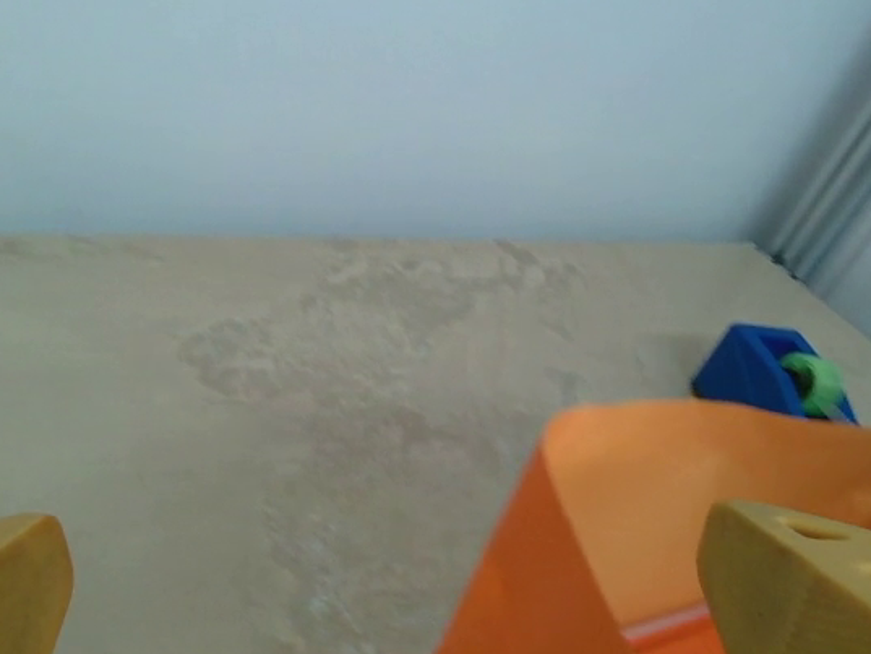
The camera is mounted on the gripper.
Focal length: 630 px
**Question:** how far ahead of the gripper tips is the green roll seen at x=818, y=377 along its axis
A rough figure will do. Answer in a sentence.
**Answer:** The approach depth from the fingertips to the green roll seen at x=818, y=377 is about 0.29 m.

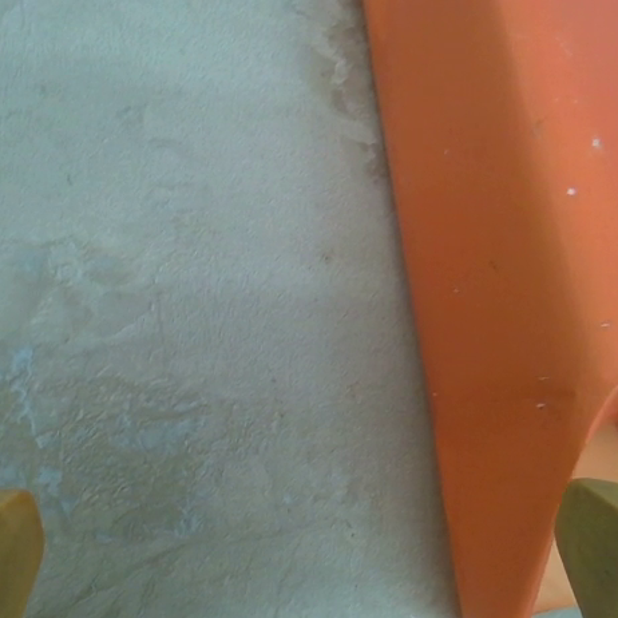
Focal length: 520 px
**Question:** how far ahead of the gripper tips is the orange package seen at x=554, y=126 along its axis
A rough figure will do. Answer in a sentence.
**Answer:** The approach depth from the fingertips to the orange package seen at x=554, y=126 is about 0.08 m.

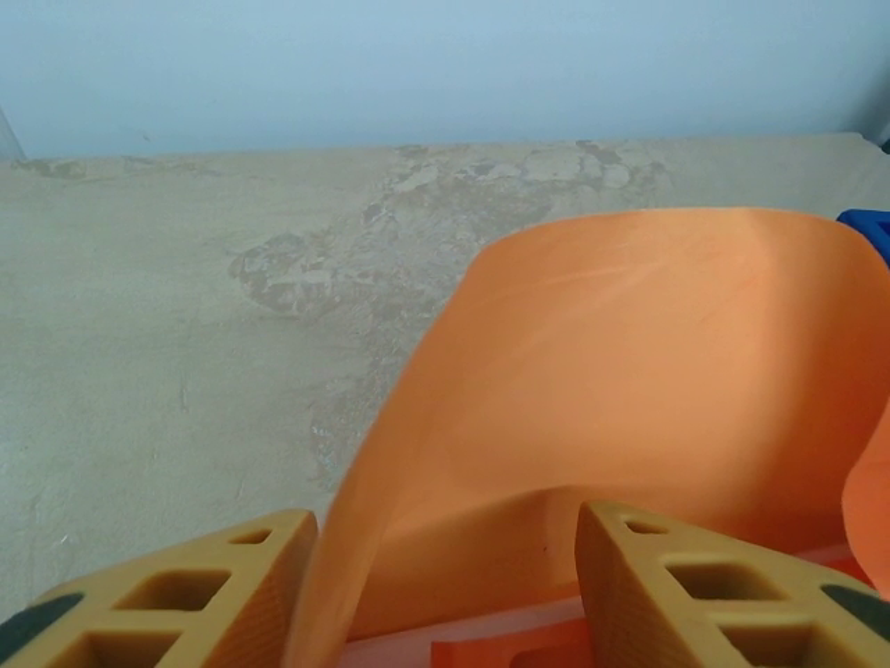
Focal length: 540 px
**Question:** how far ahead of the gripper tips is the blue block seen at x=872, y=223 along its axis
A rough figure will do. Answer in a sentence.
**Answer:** The approach depth from the fingertips to the blue block seen at x=872, y=223 is about 0.27 m.

